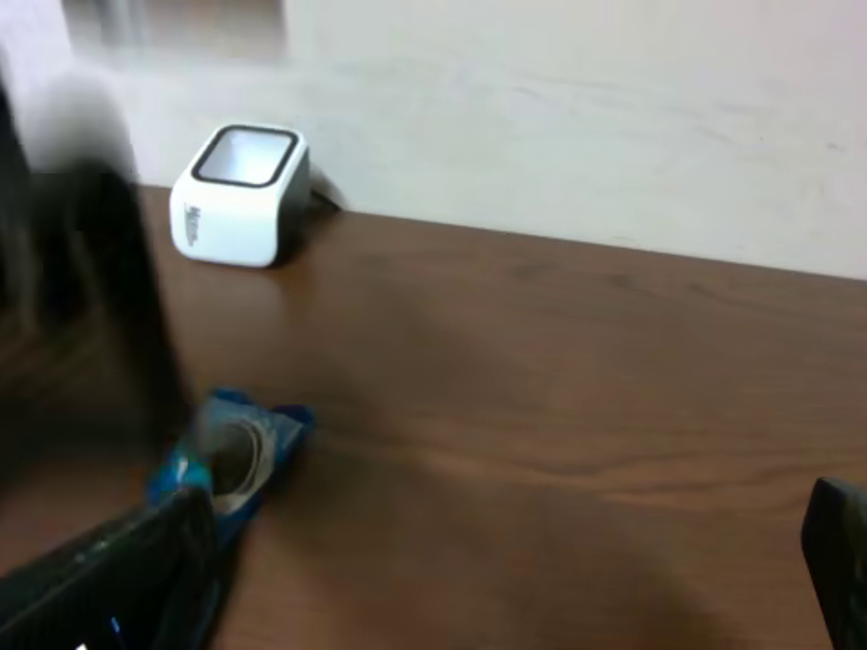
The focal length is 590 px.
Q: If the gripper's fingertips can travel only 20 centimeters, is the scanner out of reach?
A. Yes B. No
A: A
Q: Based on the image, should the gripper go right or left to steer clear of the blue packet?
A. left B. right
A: B
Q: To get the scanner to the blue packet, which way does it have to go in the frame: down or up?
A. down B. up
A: A
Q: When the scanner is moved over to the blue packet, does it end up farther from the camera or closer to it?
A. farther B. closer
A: B
